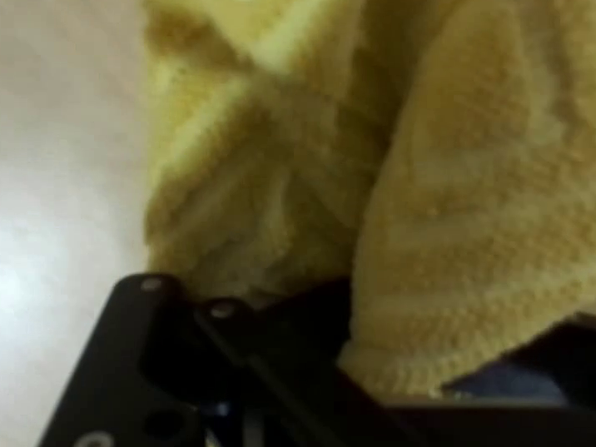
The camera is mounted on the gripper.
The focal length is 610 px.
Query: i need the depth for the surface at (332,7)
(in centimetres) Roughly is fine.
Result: Its depth is about 13 cm.
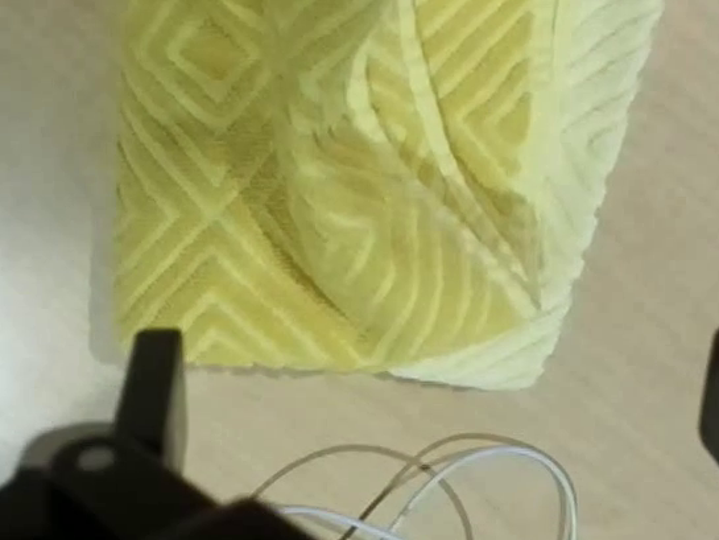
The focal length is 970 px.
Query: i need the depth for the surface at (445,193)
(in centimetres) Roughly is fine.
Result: Its depth is about 36 cm.
